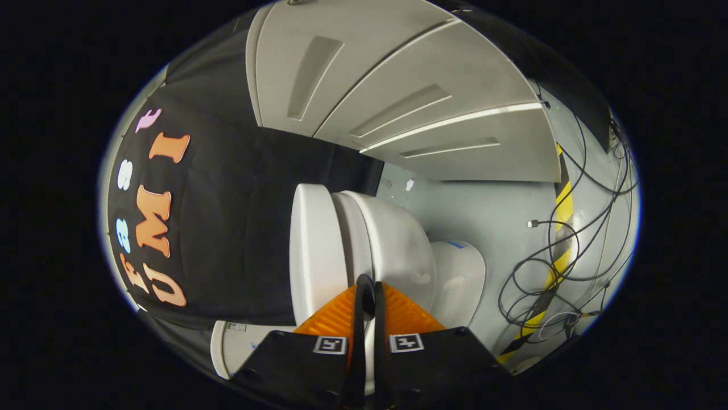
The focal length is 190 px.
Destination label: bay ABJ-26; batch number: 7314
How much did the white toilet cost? The photo can't show what the toilet cost, so I can't tell.
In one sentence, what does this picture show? A fisheye view shows a gripper with orange and black fingers in front of a white toilet, with grey drawer-like panels, a black backdrop with colourful letters, and tangled cables on a pale floor.
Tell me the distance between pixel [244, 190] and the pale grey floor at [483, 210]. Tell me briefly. Just about 37.0in.
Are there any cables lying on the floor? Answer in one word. Yes
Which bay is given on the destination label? The destination label gives bay ABJ-26.
